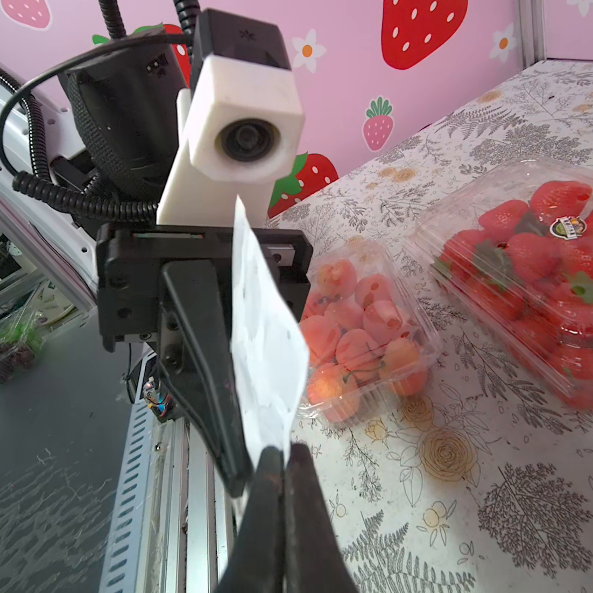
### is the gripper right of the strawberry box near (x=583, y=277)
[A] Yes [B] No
B

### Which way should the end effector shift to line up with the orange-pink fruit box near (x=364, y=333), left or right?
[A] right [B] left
A

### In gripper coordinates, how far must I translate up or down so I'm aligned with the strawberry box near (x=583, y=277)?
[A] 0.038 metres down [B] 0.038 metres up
A

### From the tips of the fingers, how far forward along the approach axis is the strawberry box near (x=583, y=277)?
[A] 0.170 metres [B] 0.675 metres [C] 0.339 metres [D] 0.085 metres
A

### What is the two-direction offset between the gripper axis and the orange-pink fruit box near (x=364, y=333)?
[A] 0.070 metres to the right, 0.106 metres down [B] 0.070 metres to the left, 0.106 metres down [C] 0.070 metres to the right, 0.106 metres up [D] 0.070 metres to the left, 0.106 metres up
A

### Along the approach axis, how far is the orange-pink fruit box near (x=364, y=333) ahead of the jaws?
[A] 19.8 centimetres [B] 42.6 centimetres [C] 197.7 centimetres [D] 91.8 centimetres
A

